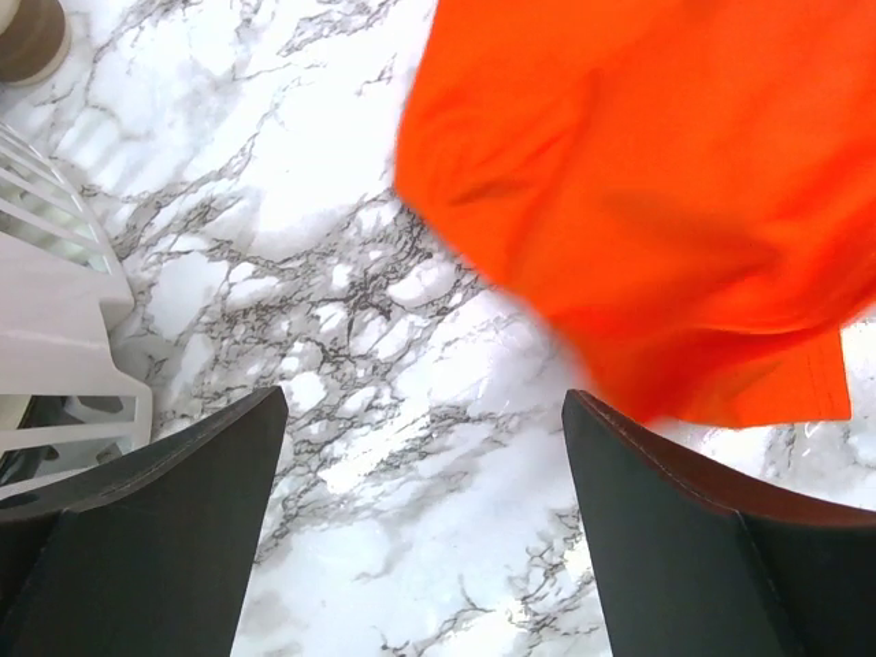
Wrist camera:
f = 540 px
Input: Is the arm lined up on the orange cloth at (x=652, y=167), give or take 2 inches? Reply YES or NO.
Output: NO
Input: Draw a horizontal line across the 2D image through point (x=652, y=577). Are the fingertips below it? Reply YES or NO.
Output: NO.
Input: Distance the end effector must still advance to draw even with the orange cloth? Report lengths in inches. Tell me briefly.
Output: Roughly 6.7 inches ahead of the tips.
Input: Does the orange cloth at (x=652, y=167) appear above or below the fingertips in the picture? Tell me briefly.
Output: The orange cloth at (x=652, y=167) appears above the fingertips in the picture.
